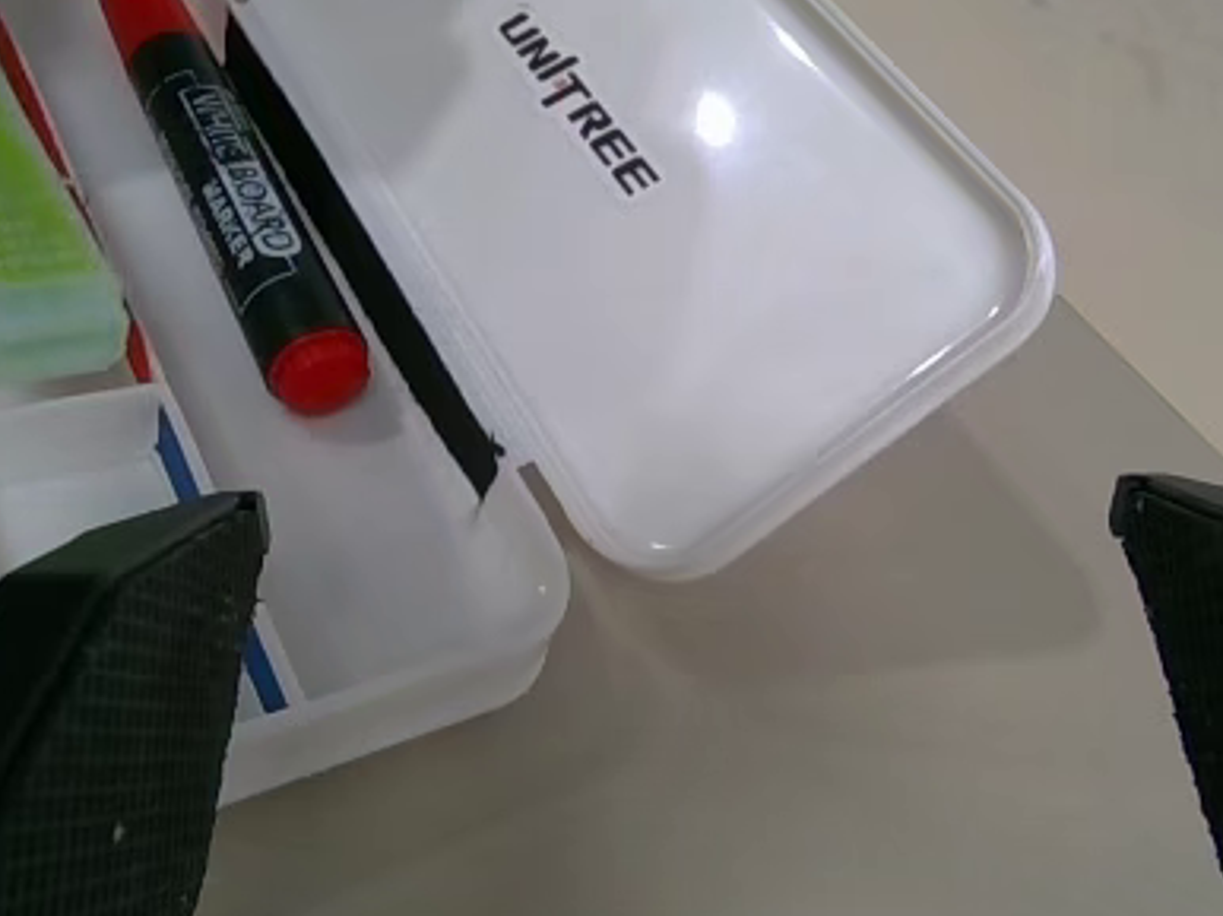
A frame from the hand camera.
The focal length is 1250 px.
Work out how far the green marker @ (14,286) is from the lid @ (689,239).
10.6 cm

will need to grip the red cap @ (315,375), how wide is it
1.8 cm

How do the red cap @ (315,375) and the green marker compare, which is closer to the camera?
the green marker

